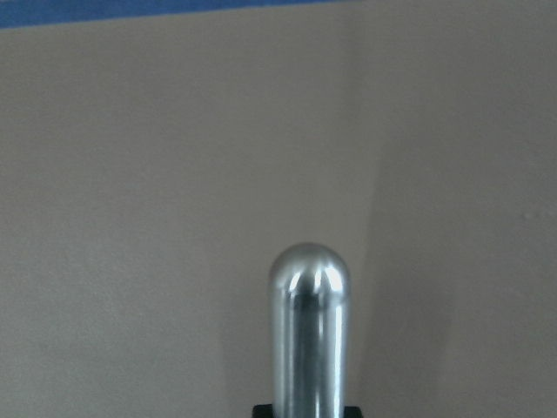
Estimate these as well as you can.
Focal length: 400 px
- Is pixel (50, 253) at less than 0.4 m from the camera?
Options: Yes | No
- Yes
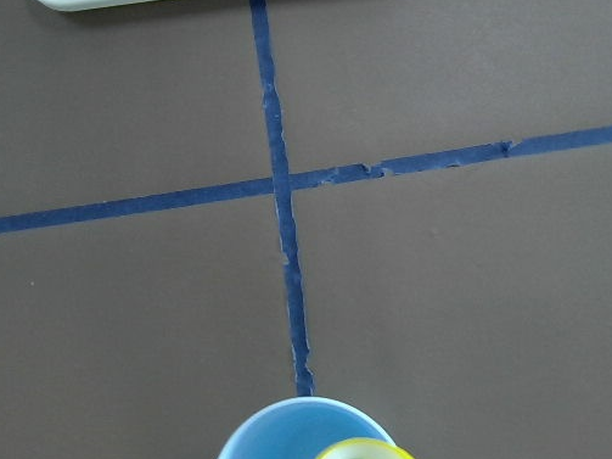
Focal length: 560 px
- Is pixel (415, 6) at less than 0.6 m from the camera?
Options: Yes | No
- Yes
